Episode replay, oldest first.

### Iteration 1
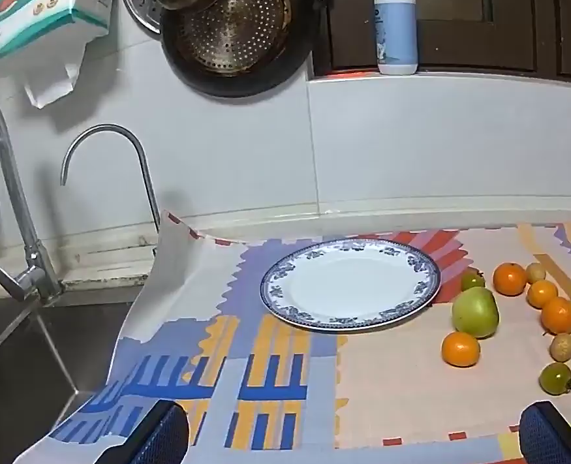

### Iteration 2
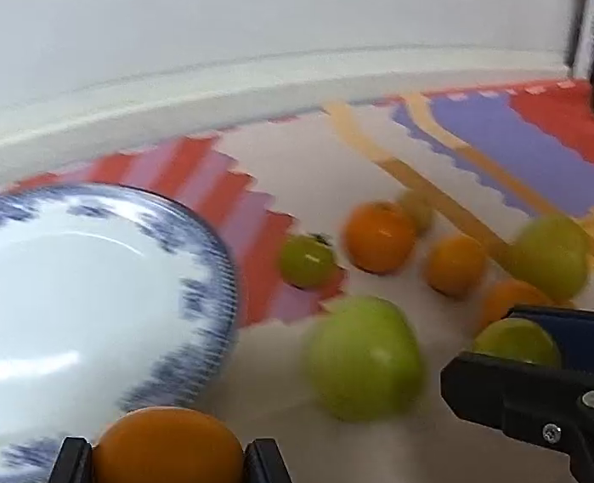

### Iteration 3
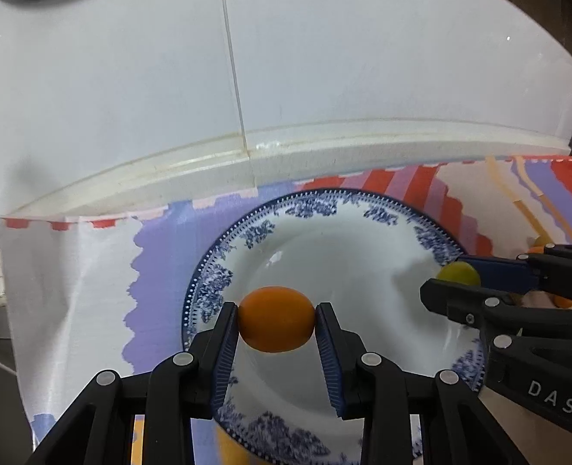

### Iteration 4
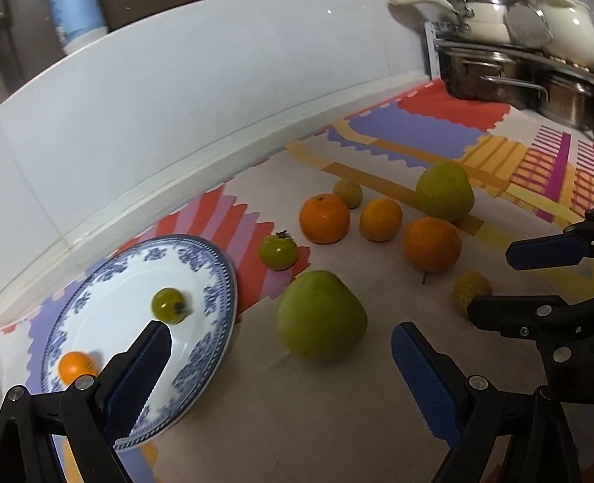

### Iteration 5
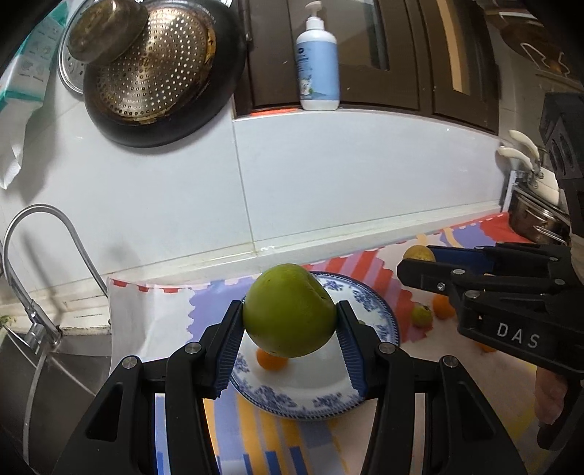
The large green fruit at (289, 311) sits 9.7 cm from the camera.
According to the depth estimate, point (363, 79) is 30.0 cm from the camera.
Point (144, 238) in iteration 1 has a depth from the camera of 66.5 cm.
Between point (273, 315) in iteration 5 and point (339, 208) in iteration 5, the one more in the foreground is point (273, 315) in iteration 5.
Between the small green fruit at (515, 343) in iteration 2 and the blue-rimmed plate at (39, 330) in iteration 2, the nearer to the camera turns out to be the small green fruit.
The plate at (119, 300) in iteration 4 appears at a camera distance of 22.7 cm.
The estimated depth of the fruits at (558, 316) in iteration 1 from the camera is 31.7 cm.
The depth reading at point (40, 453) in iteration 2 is 17.0 cm.
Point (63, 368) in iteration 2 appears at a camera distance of 21.2 cm.
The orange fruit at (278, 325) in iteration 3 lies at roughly 10.7 cm from the camera.
